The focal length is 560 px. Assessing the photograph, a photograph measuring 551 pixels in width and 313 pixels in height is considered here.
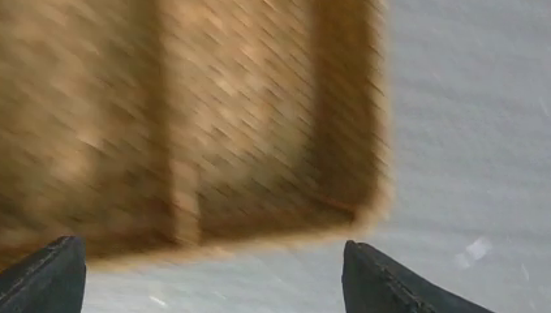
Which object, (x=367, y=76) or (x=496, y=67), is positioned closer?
(x=367, y=76)

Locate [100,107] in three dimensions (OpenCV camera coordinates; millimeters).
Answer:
(-80, -22, 251)

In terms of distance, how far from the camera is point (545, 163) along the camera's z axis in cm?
35.2

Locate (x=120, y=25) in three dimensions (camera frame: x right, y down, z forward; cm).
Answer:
(-7.0, -5.9, 25.1)

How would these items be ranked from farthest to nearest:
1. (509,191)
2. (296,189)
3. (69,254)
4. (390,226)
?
(509,191) → (390,226) → (296,189) → (69,254)

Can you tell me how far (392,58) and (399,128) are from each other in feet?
0.124

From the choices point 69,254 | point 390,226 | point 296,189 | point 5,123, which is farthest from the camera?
point 390,226

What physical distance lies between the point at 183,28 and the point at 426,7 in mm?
136

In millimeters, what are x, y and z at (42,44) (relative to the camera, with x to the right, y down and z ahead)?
(-102, -49, 240)

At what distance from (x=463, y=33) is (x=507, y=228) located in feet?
0.388

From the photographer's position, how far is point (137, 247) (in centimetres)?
24.2

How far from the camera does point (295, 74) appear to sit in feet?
0.925

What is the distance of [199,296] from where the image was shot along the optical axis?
0.913ft

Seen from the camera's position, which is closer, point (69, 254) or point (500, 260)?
point (69, 254)

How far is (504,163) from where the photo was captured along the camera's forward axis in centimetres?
34.2

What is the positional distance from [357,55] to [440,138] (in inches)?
3.53

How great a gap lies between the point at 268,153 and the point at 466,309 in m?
0.190

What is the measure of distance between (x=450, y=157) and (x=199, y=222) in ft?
0.489

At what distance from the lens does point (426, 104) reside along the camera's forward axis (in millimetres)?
318

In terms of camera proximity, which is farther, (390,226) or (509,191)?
(509,191)

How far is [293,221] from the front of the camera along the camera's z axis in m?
0.270

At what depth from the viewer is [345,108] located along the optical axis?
10.67 inches

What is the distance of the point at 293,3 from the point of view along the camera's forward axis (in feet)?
0.917
